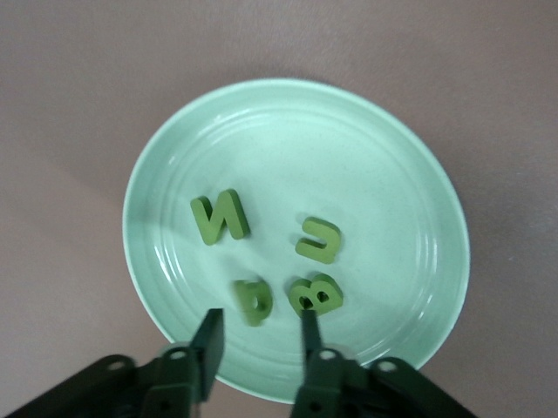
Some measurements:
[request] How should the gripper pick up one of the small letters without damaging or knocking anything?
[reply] Close the jaws gently on the letter's sides and lift it straight up so it doesn't bump the other letters.
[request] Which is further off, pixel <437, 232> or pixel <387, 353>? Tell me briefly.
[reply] Comparing how far pixel <437, 232> and pixel <387, 353> are from the camera, the farther is pixel <387, 353>.
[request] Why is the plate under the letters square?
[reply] It isn't square; it's round.
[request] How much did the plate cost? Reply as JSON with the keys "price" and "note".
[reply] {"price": null, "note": "The photo doesn't show what the plate cost."}
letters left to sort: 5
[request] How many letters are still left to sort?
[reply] There are 5 letters left to sort.
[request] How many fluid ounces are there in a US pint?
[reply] There are 16 US fluid ounces in a US pint.
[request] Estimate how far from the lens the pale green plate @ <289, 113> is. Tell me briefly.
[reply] From the viewpoint of this photo, the pale green plate @ <289, 113> is 7.2 inches away.
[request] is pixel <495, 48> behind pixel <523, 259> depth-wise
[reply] No.
